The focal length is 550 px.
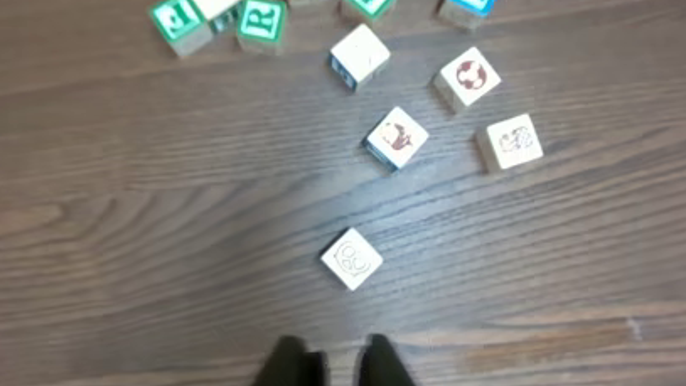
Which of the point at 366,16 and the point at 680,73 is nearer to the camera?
the point at 366,16

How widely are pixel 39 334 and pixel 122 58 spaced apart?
0.21 metres

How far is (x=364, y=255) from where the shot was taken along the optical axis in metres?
0.36

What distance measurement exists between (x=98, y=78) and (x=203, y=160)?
0.10 meters

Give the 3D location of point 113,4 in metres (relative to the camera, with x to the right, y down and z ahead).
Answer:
(-0.172, -0.141, 0.396)

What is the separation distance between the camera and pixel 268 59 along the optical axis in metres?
0.40

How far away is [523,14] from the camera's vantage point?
0.41 meters

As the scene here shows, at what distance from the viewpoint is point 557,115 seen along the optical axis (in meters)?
0.40

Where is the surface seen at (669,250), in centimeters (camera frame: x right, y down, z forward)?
(23.3, 4.1, 40.0)

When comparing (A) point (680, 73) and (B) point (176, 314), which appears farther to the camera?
(A) point (680, 73)

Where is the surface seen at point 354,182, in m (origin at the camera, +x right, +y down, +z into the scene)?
(0.008, -0.008, 0.395)

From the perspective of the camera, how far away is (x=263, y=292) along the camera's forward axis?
1.266 feet

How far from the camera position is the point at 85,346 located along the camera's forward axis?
0.38 m

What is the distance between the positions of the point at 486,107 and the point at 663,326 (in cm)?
19.8

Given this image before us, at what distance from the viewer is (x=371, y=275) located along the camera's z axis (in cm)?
39.0

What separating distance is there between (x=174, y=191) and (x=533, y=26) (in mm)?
291

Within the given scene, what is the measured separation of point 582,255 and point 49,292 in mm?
378

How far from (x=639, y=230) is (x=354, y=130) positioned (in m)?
0.22

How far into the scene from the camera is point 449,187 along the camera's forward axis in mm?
397

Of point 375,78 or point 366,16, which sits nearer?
point 366,16

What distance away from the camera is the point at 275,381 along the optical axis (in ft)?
0.26
